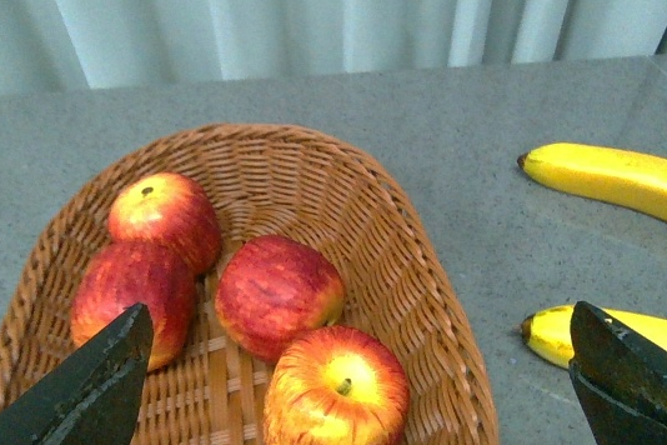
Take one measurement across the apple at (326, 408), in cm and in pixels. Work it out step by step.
Actual span ~ 6.3 cm
Opposite edges: (268, 389), (403, 434)
Span in the image = sqrt((403 - 268)**2 + (434 - 389)**2) = 142 px
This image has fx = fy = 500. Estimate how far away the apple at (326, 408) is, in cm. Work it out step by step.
Distance from the camera = focal length * actual span / span in the image = 500 * 6.3 / 142 = 22.2 cm
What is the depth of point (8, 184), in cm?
46.2
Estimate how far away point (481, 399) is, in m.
0.221
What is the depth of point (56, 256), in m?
0.311
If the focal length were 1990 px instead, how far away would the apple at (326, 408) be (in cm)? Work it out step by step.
Distance from the camera = focal length * actual span / span in the image = 1990 * 6.3 / 142 = 88.3 cm
